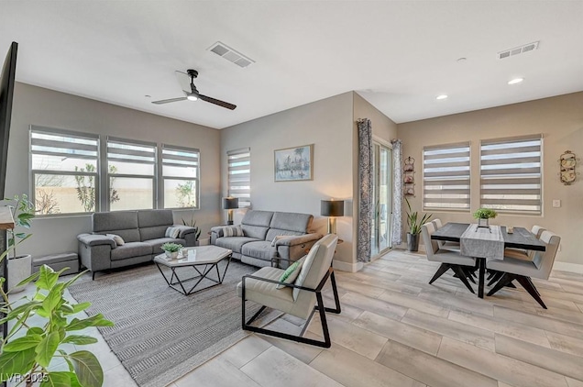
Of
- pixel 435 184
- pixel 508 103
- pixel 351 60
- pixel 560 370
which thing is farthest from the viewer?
pixel 435 184

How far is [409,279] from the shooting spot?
12.8 ft

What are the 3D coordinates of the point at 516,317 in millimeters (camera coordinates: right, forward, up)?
(2466, 2738, -1362)

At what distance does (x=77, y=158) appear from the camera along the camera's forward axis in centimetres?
450

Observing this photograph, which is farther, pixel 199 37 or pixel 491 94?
pixel 491 94

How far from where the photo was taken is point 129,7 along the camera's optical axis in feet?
7.70

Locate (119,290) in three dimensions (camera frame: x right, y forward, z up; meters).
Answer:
(-2.39, 3.45, -1.35)

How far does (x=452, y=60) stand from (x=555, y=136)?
2.87m

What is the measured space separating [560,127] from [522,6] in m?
3.27

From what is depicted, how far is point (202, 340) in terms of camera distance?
7.59 ft

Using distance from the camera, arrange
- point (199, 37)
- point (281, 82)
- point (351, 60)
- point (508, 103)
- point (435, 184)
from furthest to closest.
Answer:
point (435, 184), point (508, 103), point (281, 82), point (351, 60), point (199, 37)

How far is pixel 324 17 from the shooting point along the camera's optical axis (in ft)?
8.11

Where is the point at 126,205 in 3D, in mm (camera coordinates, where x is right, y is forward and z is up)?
(-3423, 5133, -256)

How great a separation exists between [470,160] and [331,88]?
336 cm

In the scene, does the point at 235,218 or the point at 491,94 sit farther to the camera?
the point at 235,218

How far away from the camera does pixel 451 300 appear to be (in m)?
3.16

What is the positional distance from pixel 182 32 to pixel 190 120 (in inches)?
140

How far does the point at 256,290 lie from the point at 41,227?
4.14m

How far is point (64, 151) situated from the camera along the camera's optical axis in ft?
14.3

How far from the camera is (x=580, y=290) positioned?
11.4ft

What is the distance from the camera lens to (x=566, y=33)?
2.68 metres

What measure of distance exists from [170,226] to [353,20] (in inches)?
193

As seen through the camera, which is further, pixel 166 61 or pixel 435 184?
pixel 435 184
